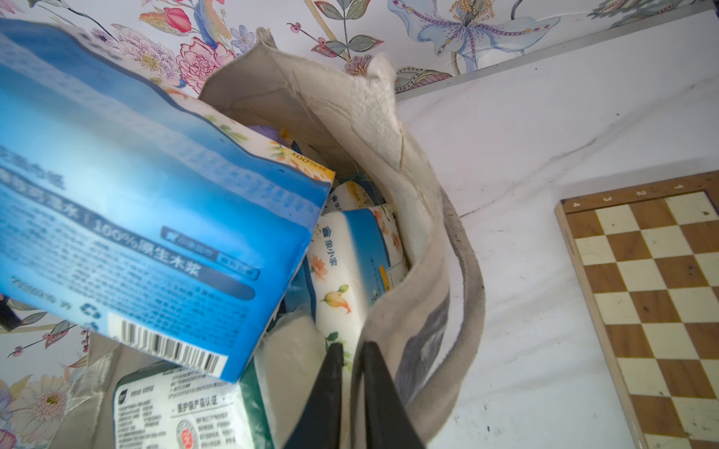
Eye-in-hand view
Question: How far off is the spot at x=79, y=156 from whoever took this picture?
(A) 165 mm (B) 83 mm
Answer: (B)

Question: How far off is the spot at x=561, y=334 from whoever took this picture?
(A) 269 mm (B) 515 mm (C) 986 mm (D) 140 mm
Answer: (A)

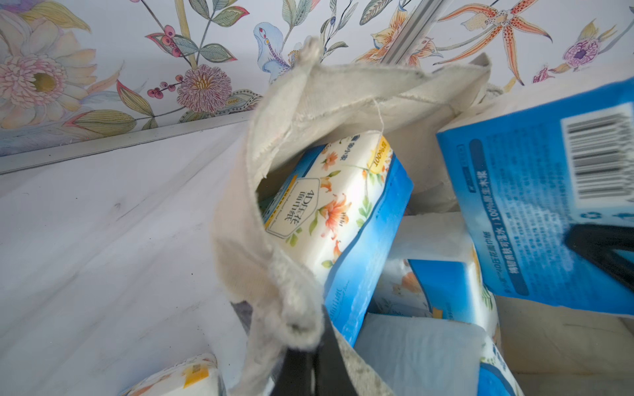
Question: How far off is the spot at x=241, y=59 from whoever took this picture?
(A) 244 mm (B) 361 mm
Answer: (B)

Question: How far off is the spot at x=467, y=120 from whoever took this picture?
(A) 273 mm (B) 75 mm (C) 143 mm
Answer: (C)

